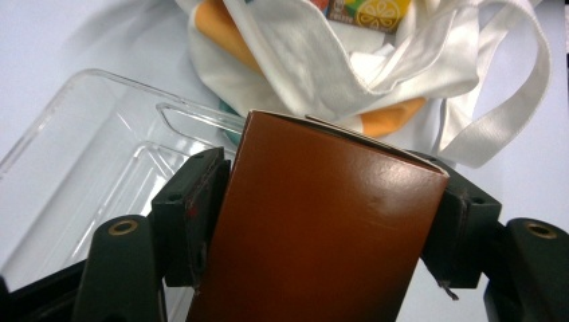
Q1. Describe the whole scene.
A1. A reddish-brown box fills the foreground, with dark gripper fingers on either side of it. A clear plastic container sits to the left, and a white fabric bag with orange patches lies at the top. Everything is on a pale, plain surface.

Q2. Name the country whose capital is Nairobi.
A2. Kenya

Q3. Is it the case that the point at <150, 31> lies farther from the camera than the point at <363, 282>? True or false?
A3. True.

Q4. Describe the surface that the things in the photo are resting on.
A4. They're on a plain, pale surface that looks white or slightly bluish.

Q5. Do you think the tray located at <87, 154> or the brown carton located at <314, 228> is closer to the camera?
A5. brown carton

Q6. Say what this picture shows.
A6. A dark gripper is around a reddish-brown box, with a clear plastic container and a white fabric bag behind it.

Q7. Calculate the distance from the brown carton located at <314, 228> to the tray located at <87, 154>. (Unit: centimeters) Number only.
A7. 19.6

